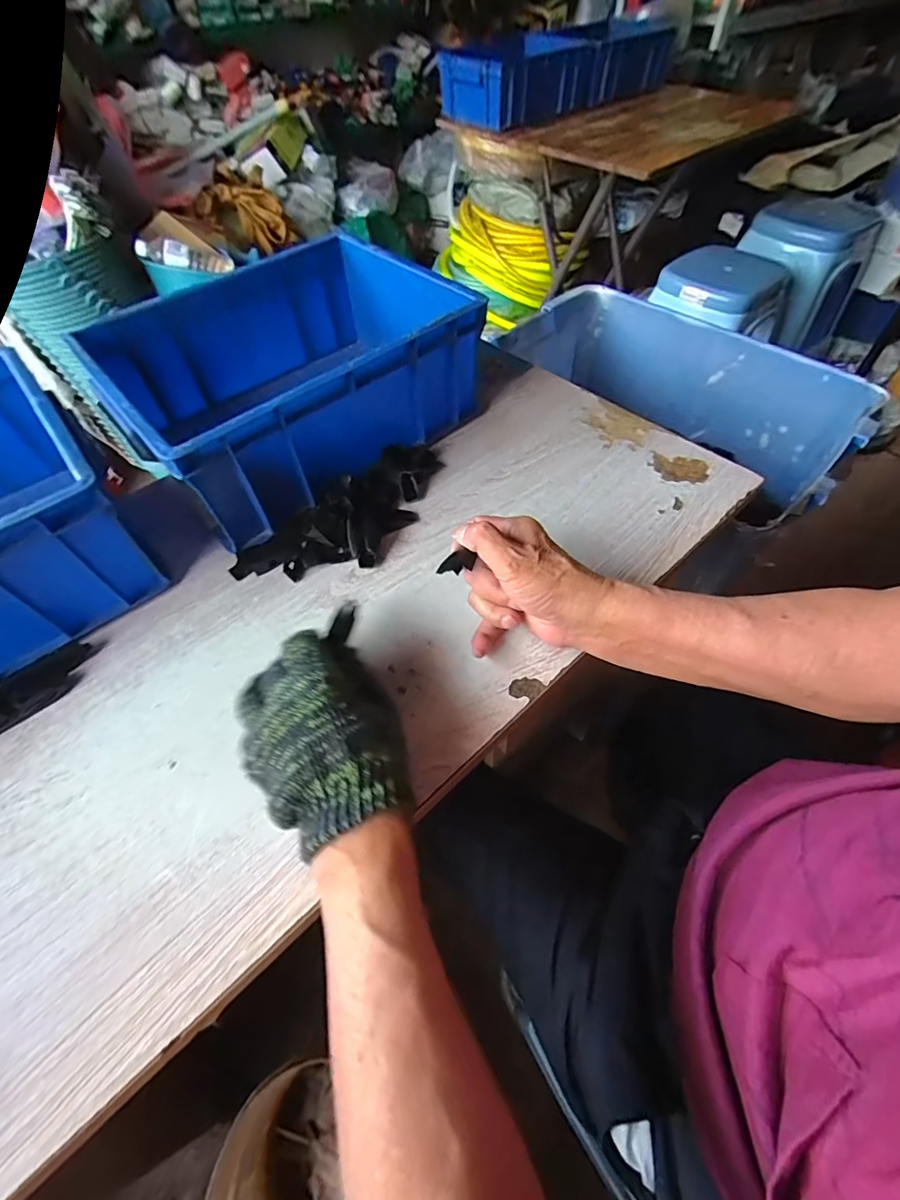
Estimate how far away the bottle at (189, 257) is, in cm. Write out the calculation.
Opposite edges: (134, 249), (234, 263)
True size ≈ 24.9 cm
Size in the image = √((234 - 134)² + (263 - 249)²) = 101 px
Focal length ≈ 480 px
Depth = focal length · true size / size in the image = 480 · 24.9 / 101 = 118.3 cm
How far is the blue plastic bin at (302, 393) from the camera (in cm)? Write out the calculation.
Opposite edges: (169, 476), (485, 300)
True size ≈ 40.2 cm
Size in the image = √((485 - 169)² + (476 - 300)²) = 362 px
Depth = focal length · true size / size in the image = 480 · 40.2 / 362 = 53.3 cm
